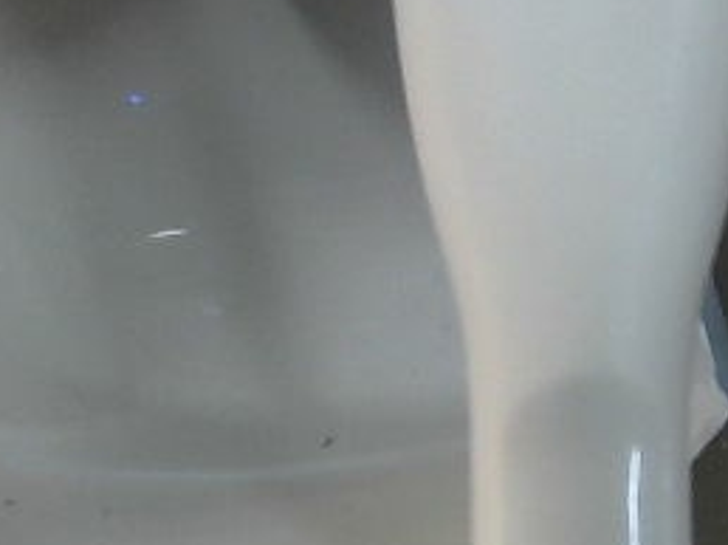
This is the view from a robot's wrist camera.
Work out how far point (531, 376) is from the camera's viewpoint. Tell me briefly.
Relative to the camera, point (531, 376) sits at a depth of 13.5 centimetres.
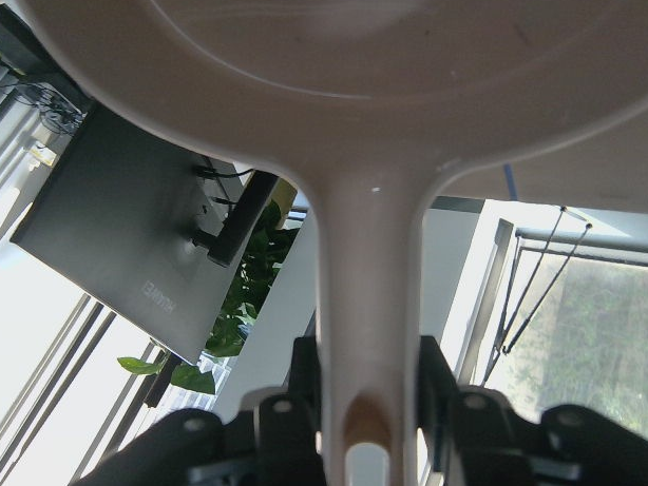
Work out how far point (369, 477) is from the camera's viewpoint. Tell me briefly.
Relative to the camera, point (369, 477) sits at a depth of 13.6 centimetres.
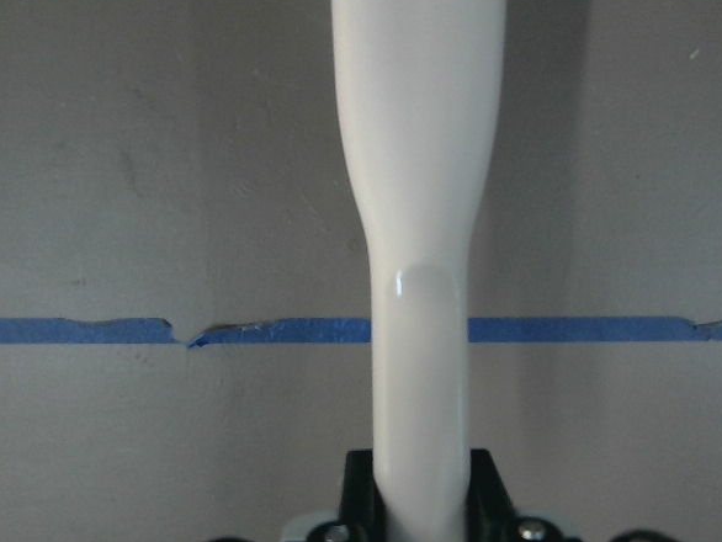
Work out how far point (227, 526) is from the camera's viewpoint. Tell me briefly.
Relative to the camera, point (227, 526) sits at a depth of 23.4 centimetres.
